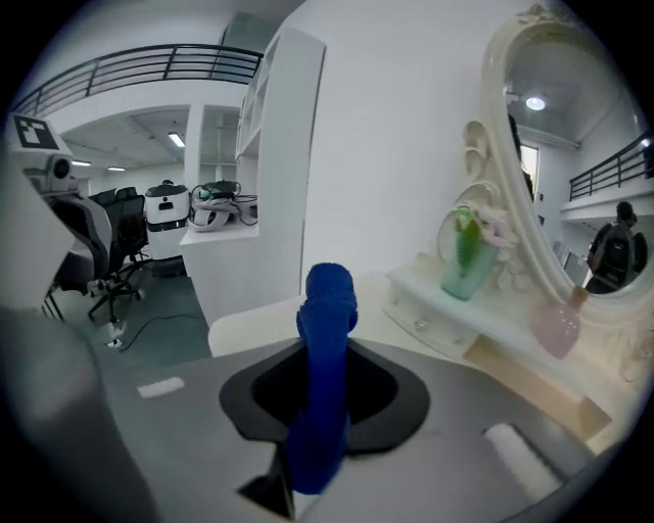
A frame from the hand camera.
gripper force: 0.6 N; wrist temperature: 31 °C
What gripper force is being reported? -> The reported gripper force is 0.6 N.
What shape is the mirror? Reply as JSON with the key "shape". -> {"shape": "oval"}
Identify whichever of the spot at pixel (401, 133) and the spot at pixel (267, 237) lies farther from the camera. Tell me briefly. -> Farther: the spot at pixel (267, 237)
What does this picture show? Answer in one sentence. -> It shows a wide-angle view from a gripper holding a blue object beside a white vanity with an ornate mirror, with an office-like room in the background.
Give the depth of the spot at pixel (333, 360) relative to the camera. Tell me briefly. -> I'd say 7.8 centimetres.
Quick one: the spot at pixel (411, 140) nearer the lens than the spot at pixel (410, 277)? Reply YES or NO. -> NO
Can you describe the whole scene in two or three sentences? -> A fisheye camera looks out over a gripper with a blue object in front of a cream-white vanity that has an ornate framed mirror and a pale green vase. To the left are white shelves, dark office chairs and a grey-green floor. A balcony with a dark railing runs above.
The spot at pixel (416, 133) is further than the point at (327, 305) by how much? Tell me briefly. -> Something like 20.0 centimetres.
